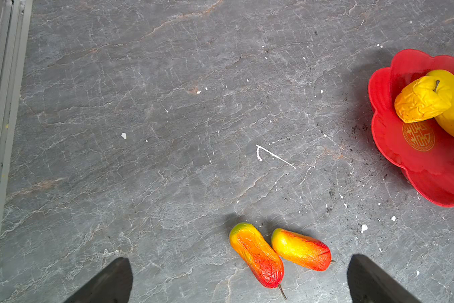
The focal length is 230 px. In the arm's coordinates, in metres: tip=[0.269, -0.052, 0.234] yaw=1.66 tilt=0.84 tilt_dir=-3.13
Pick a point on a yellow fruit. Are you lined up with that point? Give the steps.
Yellow fruit: at (423, 99)
Where the gripper would land if lowered vertically: (224, 250)
Gap right in the picture ≈ 0.297 m
Gap up in the picture ≈ 0.195 m
Picture right, in the arm's axes = (cos(yaw), sin(yaw)) = (cos(1.66), sin(1.66)) = (-0.089, 0.996)
Picture up, in the arm's axes = (-sin(yaw), cos(yaw)) = (-0.996, -0.089)
Move = gap right × picture right + gap up × picture up = 0.297 × (-0.089, 0.996) + 0.195 × (-0.996, -0.089) = (-0.221, 0.278) m
New position = tip + move = (0.269, -0.052) + (-0.221, 0.278) = (0.048, 0.226) m
Distance to move = √((-0.221)² + 0.278²) = 0.355 m
Lined up (within 0.02 m)? 0.355 ≥ 0.02, so no
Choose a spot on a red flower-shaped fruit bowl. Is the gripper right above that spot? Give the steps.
Red flower-shaped fruit bowl: at (419, 147)
Where the gripper would land if lowered vertically: (224, 250)
Gap right in the picture ≈ 0.324 m
Gap up in the picture ≈ 0.145 m
Picture right, in the arm's axes = (cos(yaw), sin(yaw)) = (cos(1.66), sin(1.66)) = (-0.089, 0.996)
Picture up, in the arm's axes = (-sin(yaw), cos(yaw)) = (-0.996, -0.089)
Move = gap right × picture right + gap up × picture up = 0.324 × (-0.089, 0.996) + 0.145 × (-0.996, -0.089) = (-0.173, 0.310) m
New position = tip + move = (0.269, -0.052) + (-0.173, 0.310) = (0.096, 0.258) m
Distance to move = √((-0.173)² + 0.310²) = 0.355 m
Lined up (within 0.02 m)? 0.355 ≥ 0.02, so no
